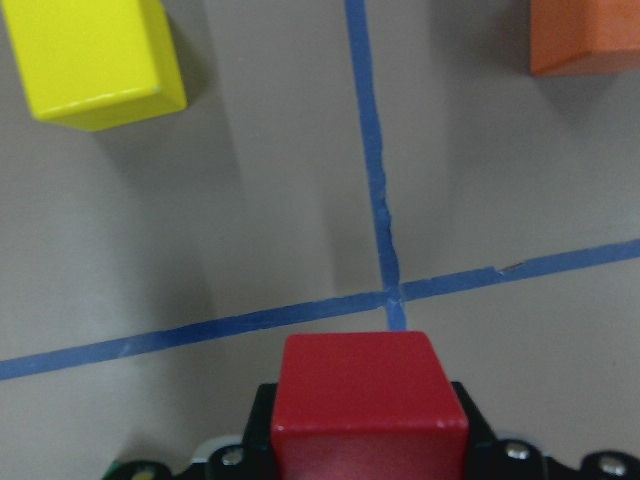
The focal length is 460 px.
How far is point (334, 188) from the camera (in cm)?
21.7
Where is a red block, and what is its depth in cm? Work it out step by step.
Pixel: (365, 400)
Endpoints: (273, 405), (461, 405)
Span in the image = 461 − 273 = 188 px
Physical span ≈ 5.1 cm
Distance = focal length × physical span ÷ span in the image = 460 × 5.1 ÷ 188 = 12.5 cm
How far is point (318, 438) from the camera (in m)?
0.115
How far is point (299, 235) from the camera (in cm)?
21.9
